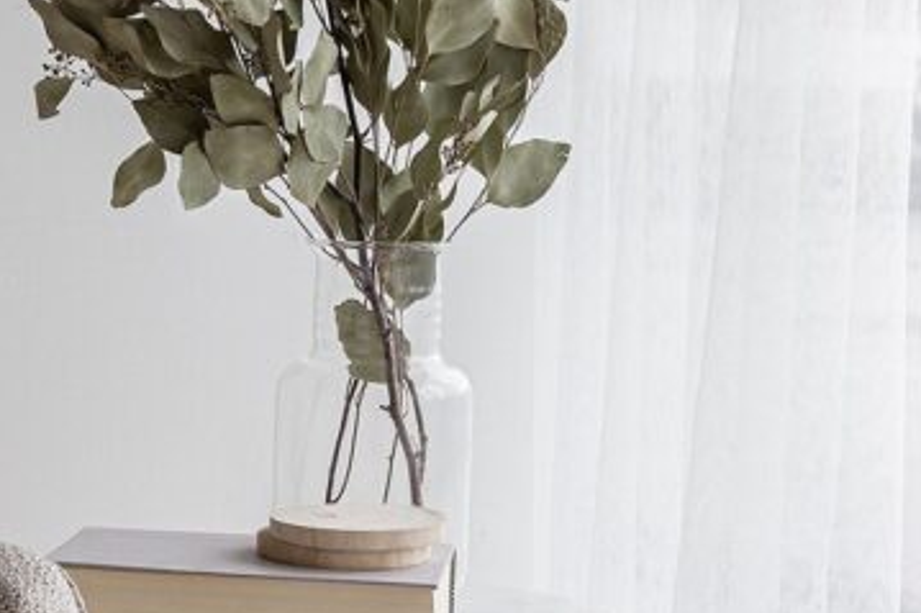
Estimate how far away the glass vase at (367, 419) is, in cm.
249.1
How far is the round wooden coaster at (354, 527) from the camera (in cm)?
245.1
